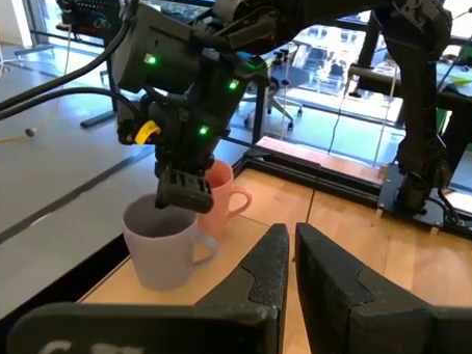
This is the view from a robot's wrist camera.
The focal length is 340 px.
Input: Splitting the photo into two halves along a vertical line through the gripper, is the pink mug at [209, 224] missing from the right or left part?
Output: right
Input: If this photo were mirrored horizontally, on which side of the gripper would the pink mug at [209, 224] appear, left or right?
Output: right
